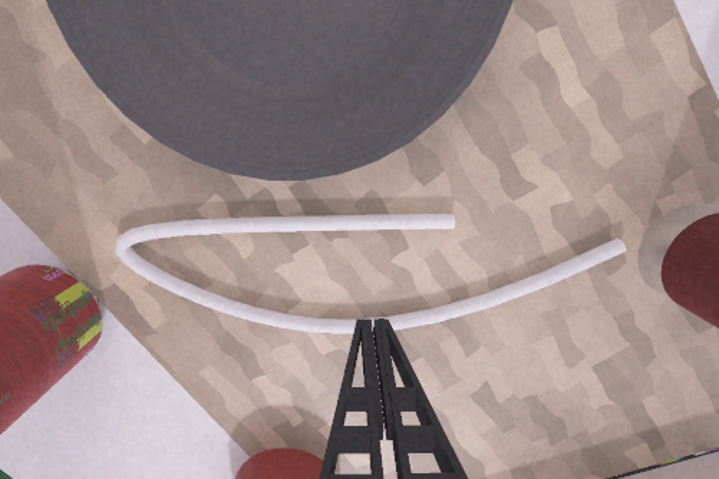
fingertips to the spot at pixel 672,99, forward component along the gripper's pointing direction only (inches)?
That'd be 3 in.
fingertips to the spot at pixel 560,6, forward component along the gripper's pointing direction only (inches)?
That'd be 3 in.
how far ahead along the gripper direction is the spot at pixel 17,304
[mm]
43 mm in the pointing direction.
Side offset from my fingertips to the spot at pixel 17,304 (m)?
Close to 0.14 m left.
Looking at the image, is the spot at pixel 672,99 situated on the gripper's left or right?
I'm going with right.
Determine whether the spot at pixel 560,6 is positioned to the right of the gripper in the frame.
Yes
